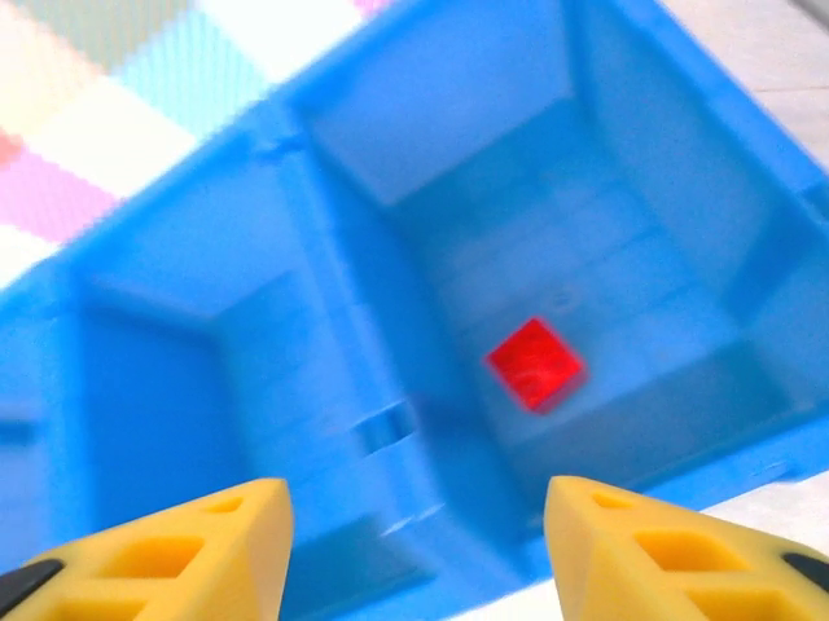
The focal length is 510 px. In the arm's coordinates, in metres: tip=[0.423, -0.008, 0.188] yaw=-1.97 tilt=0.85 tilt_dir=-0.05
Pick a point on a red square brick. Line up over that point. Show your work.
Red square brick: at (536, 365)
Going straight down, the gripper lands at: (546, 488)
Offset right in the image: about 0.004 m
Offset up in the image: about 0.055 m
Image right, in the arm's axes = (cos(yaw), sin(yaw)) = (cos(-1.97), sin(-1.97)) = (-0.389, -0.921)
Image up, in the arm's axes = (-sin(yaw), cos(yaw)) = (0.921, -0.389)
Move = offset right * image right + offset up * image up = 0.004 * (-0.389, -0.921) + 0.055 * (0.921, -0.389) = (0.049, -0.025) m
Target = tip + move = (0.423, -0.008) + (0.049, -0.025) = (0.472, -0.033) m
Length of the move = sqrt(0.049^2 + (-0.025)^2) = 0.055 m
Lined up before the move (within 0.02 m)? 0.055 >= 0.02, so no
